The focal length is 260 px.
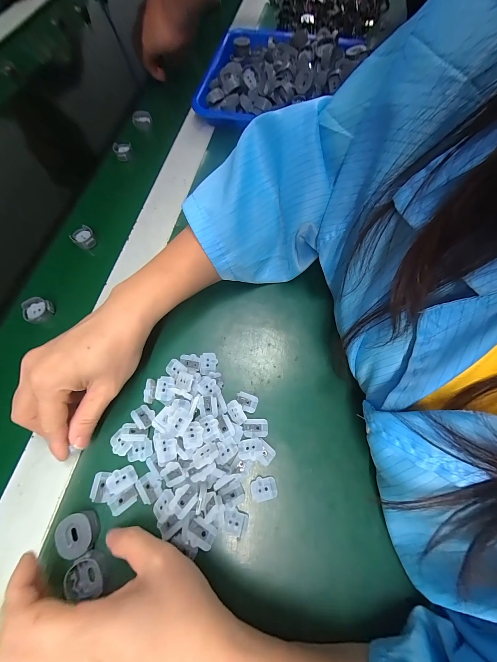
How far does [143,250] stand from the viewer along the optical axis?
0.310 metres

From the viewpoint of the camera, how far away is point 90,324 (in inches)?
7.78

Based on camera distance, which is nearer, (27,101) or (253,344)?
(253,344)

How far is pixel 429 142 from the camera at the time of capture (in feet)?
0.461

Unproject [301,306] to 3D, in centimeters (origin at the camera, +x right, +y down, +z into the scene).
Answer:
(5.8, -2.7, 28.3)

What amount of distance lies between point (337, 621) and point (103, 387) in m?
0.243

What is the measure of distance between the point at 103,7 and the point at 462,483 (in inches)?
46.12

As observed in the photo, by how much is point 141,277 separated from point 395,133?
0.677ft

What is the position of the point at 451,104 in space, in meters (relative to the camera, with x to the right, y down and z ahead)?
(0.104, -0.116, 0.131)

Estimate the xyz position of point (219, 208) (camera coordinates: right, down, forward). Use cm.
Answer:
(-2.6, -11.0, 23.0)

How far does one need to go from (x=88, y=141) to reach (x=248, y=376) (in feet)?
3.683

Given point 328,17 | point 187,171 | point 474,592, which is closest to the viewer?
point 474,592

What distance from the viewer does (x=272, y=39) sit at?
0.419 m

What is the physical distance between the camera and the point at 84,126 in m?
0.862

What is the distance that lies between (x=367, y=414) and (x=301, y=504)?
0.097m

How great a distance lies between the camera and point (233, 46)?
42.6 cm

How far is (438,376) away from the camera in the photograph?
0.156m

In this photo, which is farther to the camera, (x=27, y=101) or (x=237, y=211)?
(x=27, y=101)

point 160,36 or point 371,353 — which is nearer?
point 371,353

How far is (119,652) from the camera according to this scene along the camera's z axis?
5.27 inches

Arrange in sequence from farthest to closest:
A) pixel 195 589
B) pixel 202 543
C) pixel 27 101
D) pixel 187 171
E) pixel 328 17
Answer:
pixel 27 101
pixel 328 17
pixel 187 171
pixel 202 543
pixel 195 589

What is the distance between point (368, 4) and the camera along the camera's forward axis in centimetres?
49.0

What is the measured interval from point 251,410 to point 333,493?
0.096m
